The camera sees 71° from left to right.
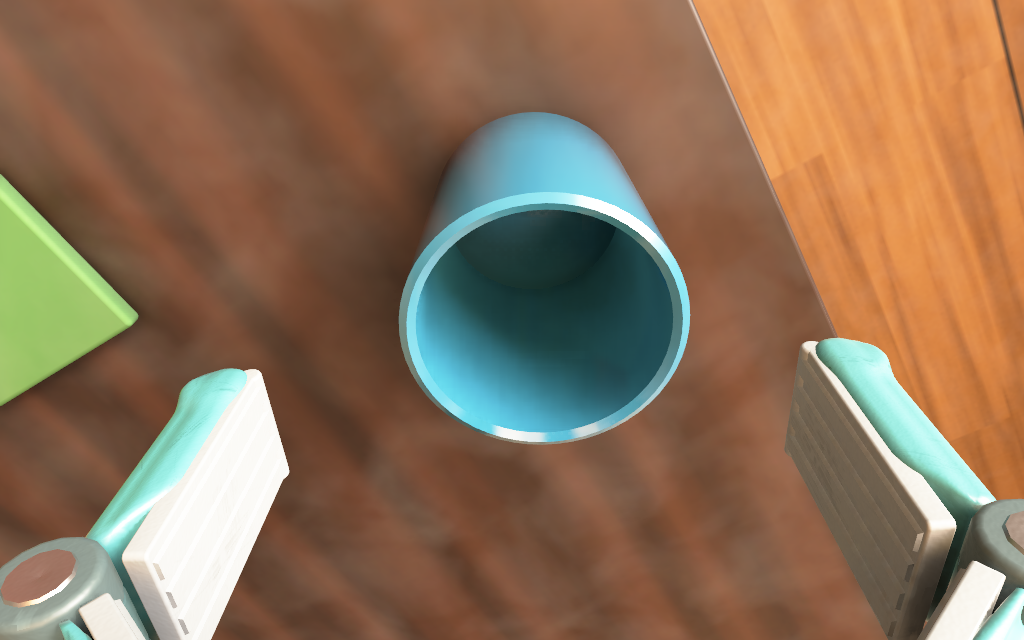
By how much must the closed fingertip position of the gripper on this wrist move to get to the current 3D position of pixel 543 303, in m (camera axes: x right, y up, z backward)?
(0.007, 0.022, -0.112)

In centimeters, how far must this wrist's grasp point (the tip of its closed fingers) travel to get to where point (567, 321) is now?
10.0

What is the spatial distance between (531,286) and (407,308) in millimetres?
93

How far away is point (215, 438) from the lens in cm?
11.4

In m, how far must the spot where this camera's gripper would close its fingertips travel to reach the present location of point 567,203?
0.047

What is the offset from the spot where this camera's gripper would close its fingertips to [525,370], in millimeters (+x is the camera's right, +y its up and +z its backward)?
(1, 1, -77)

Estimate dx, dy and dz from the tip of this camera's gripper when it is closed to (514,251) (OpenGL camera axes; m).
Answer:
(-0.002, 0.040, -0.114)

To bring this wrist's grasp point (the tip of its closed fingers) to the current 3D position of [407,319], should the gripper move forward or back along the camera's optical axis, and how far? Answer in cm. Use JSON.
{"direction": "forward", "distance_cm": 3.5}

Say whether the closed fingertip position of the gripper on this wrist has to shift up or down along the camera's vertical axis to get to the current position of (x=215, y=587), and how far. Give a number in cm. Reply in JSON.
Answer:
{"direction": "down", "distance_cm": 2.5}

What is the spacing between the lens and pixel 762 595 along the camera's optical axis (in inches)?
13.62

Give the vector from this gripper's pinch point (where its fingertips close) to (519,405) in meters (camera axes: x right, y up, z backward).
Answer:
(-0.001, -0.007, -0.062)

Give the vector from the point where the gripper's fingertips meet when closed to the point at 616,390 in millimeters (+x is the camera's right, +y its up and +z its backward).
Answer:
(25, -3, -56)

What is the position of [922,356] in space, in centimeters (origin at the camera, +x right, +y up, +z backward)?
(69.0, -6.1, -120.8)

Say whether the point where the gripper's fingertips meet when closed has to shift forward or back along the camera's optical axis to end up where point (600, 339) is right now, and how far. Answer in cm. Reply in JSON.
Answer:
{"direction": "forward", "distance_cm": 8.0}

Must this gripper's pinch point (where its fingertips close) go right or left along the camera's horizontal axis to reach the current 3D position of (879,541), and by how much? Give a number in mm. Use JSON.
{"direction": "right", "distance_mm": 49}

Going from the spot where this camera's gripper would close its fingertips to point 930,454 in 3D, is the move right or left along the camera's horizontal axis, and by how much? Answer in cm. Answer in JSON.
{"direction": "right", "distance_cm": 5.4}

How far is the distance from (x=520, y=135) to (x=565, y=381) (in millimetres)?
71

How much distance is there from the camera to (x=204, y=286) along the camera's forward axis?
262 millimetres

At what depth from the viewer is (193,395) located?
0.123m

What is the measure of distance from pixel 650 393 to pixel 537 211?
8.6 cm
